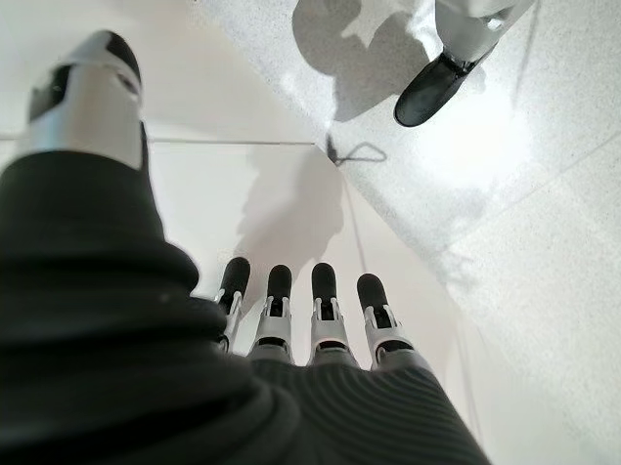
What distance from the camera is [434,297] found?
447 millimetres

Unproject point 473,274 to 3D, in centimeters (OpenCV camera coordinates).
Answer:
(29.9, 7.5, 60.9)

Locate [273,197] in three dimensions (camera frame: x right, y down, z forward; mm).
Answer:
(-31, -29, 251)

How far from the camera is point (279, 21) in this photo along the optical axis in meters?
0.562

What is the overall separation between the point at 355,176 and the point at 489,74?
0.262 metres

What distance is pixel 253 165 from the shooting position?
0.858 ft

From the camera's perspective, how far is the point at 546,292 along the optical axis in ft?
1.947

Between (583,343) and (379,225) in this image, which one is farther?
(583,343)

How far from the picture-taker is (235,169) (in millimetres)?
230

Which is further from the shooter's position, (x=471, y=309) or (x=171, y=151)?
(x=471, y=309)

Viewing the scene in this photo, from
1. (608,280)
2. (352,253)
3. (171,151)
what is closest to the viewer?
(171,151)

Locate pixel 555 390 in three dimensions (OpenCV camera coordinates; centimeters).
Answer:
(44.9, 28.8, 63.6)

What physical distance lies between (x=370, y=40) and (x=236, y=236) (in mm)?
519

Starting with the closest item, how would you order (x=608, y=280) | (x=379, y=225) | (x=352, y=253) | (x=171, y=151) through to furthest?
(x=171, y=151)
(x=352, y=253)
(x=379, y=225)
(x=608, y=280)

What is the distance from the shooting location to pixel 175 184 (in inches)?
6.50

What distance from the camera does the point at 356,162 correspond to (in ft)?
1.955

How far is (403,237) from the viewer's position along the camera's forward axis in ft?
2.019

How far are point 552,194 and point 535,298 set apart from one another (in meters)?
0.186

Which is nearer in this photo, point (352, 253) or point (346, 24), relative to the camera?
point (352, 253)

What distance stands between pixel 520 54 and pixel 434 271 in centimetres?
38.3

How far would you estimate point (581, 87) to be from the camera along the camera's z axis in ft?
1.650

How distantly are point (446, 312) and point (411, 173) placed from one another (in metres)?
0.257

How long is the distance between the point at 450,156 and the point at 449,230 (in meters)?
0.133
